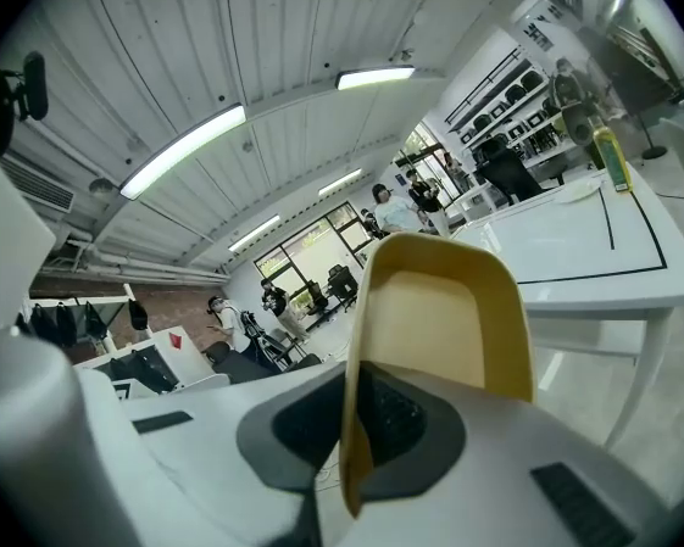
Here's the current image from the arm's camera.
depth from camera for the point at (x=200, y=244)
Around 3.02 meters

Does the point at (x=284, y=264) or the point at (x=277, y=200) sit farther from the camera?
The point at (x=284, y=264)

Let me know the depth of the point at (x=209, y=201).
Around 2.36 meters

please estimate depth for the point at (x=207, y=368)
Around 1.63 meters

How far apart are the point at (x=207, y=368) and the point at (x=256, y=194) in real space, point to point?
Around 2.83 meters

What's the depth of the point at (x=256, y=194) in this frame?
Around 3.05 meters

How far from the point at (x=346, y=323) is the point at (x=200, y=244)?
Around 3.24 meters

